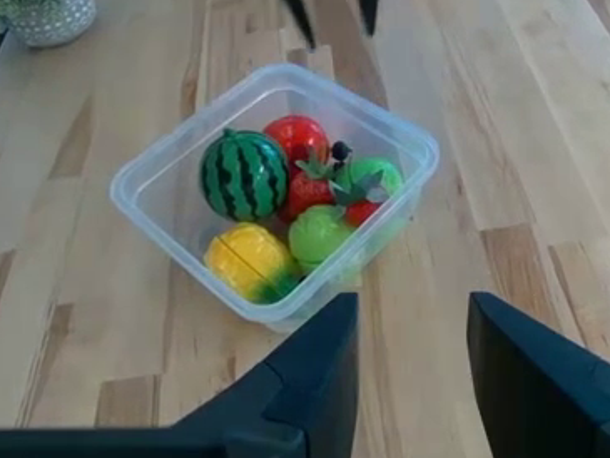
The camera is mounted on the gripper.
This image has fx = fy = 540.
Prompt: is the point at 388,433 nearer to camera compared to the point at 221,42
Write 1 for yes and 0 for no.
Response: 1

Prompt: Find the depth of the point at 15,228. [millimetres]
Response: 478

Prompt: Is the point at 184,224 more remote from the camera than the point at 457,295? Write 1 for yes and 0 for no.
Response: 1

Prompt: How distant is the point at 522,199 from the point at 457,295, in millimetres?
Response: 98

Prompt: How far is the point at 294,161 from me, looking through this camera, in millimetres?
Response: 395

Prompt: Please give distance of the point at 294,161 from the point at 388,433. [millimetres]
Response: 192

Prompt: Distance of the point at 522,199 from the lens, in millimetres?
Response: 402

